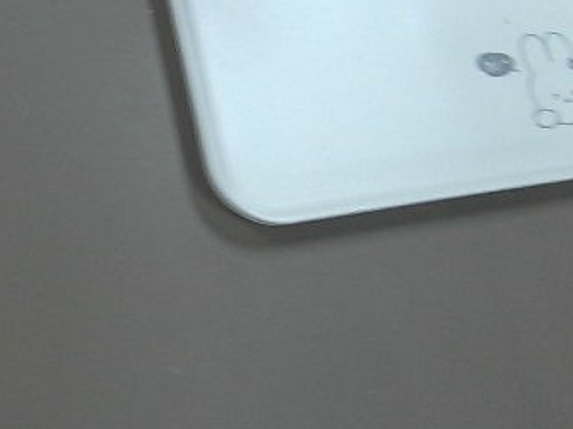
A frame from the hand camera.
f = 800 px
Q: What is the Euclidean distance between the spot at pixel <81, 270> and the spot at pixel <200, 82>, in metres?
A: 0.113
Q: From the camera's point of view, which is nearer: the spot at pixel <385, 137> or the spot at pixel <64, 255>?
A: spot at pixel <64, 255>
Q: Estimate the camera's range to the spot at pixel <81, 270>. Answer in metres.
A: 0.334
Q: Of the two, the spot at pixel <440, 226> and the spot at pixel <72, 108>, which one is farther back?
A: spot at pixel <440, 226>
Q: Can you tell if the spot at pixel <200, 82> is more than 0.6 m away from the camera? Reply YES or NO.
A: NO.
Q: Now find how far the spot at pixel <440, 226> is from the spot at pixel <72, 108>. Answer in metres.
A: 0.199
